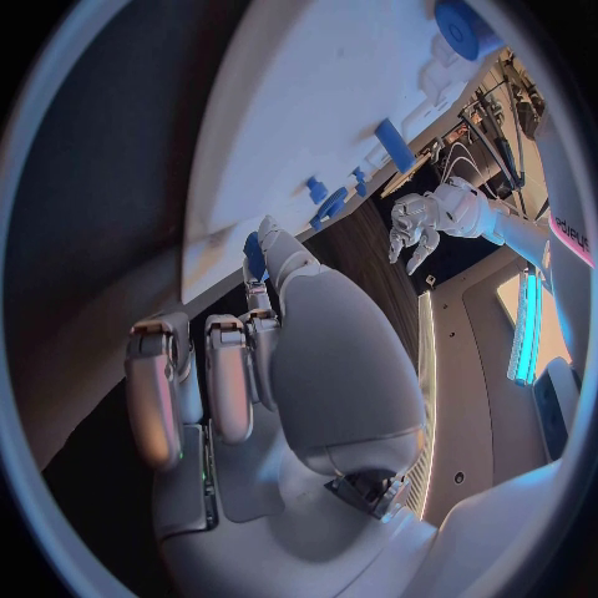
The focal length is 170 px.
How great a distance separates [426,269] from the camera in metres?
2.574

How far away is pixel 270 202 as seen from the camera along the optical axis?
0.360 ft

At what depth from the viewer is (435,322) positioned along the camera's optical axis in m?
2.017

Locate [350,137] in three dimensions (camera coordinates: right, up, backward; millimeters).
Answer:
(40, 92, -95)

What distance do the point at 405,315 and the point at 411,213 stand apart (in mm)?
1839

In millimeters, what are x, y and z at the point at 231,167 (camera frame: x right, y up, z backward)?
(-24, 40, -54)

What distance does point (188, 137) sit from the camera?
46mm

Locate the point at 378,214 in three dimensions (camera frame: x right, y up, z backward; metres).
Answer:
(1.256, 1.010, -2.220)

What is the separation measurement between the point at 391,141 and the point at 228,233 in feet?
0.473

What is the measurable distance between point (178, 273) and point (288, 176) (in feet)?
0.339

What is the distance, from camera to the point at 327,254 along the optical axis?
95.7 centimetres

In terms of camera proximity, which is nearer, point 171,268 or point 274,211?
point 171,268

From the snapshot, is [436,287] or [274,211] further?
[436,287]

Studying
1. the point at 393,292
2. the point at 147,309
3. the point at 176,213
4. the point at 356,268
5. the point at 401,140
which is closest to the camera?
the point at 176,213

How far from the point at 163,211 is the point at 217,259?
89 mm

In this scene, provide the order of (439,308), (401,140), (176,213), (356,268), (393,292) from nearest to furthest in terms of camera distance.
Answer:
(176,213), (401,140), (356,268), (393,292), (439,308)

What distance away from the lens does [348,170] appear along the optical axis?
167mm

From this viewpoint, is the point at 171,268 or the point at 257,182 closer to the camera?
the point at 257,182

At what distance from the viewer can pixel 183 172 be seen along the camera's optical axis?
5.7 cm

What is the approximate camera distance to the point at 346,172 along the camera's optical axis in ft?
0.568

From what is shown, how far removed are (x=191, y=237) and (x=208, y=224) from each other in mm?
27

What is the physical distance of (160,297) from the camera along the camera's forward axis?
11.9 centimetres

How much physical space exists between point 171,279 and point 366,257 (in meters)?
1.514
